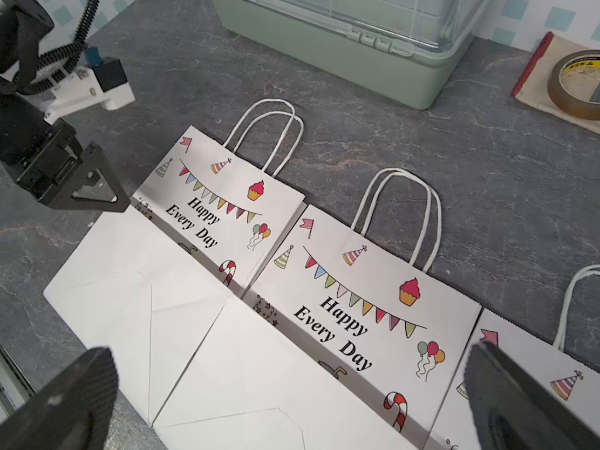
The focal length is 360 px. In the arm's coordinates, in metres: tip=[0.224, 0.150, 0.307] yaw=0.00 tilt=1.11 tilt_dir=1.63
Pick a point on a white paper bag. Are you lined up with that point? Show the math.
White paper bag: pixel (222, 205)
Spot straight below the gripper: (327, 438)
Gap right in the image ≈ -0.125 m
Gap up in the image ≈ 0.238 m
Image right, in the arm's axes = (cos(yaw), sin(yaw)) = (cos(0.00), sin(0.00)) = (1.000, 0.000)
Image up, in the arm's axes = (-sin(yaw), cos(yaw)) = (0.000, 1.000)
Move = gap right · image right + gap up · image up = -0.125 · (1.000, 0.000) + 0.238 · (0.000, 1.000) = (-0.125, 0.238) m
New position = tip + move = (0.224, 0.150) + (-0.125, 0.238) = (0.099, 0.388) m
Distance to move = √((-0.125)² + 0.238²) = 0.269 m
Lined up (within 0.02 m)? 0.269 ≥ 0.02, so no
